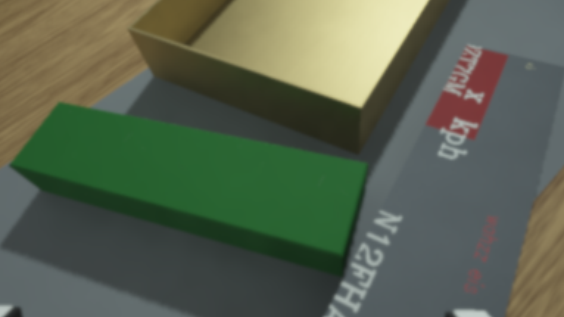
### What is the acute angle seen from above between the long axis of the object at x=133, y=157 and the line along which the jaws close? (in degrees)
19°

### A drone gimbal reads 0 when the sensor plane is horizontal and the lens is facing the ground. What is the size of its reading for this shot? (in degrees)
35°

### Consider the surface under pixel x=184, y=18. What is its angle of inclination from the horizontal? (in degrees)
90°

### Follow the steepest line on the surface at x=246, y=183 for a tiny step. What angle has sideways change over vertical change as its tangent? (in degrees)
90°

